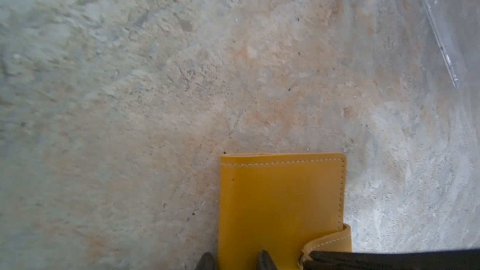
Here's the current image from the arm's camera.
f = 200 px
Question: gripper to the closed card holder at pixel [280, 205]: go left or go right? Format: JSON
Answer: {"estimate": "right"}

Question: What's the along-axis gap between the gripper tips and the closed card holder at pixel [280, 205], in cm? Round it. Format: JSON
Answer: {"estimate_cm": 1}

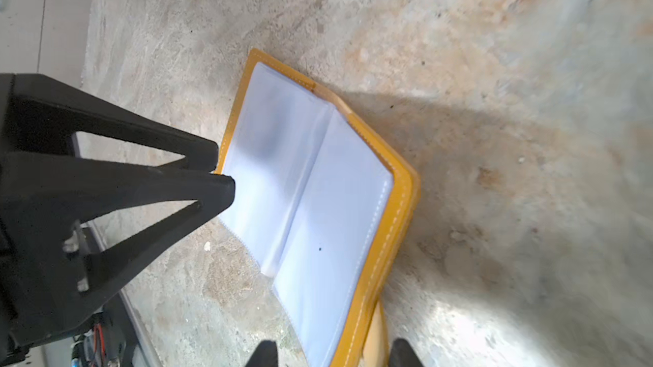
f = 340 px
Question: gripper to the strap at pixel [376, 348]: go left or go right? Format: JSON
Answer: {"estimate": "right"}

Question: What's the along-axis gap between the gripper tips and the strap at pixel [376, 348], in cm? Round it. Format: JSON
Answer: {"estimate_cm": 4}

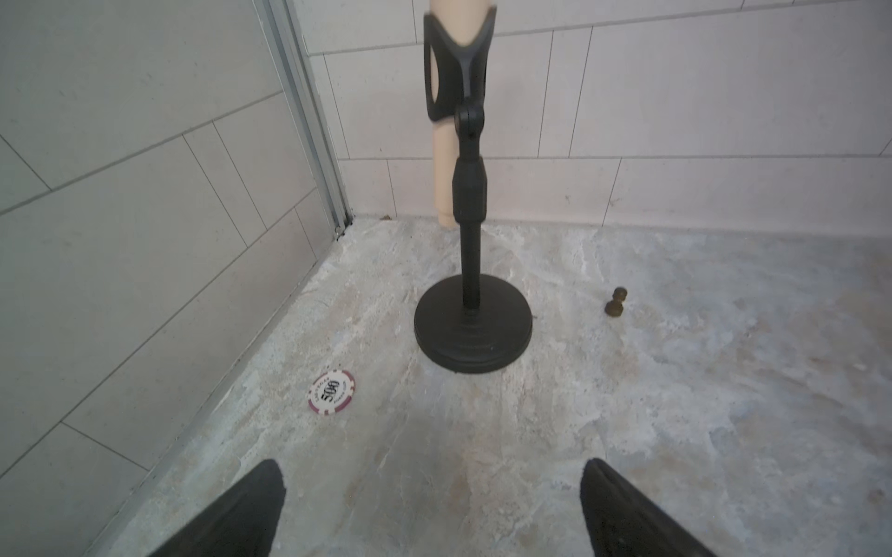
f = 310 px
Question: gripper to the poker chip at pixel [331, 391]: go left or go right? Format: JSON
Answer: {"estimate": "left"}

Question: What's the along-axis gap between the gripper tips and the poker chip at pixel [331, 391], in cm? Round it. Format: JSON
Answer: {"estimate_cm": 14}

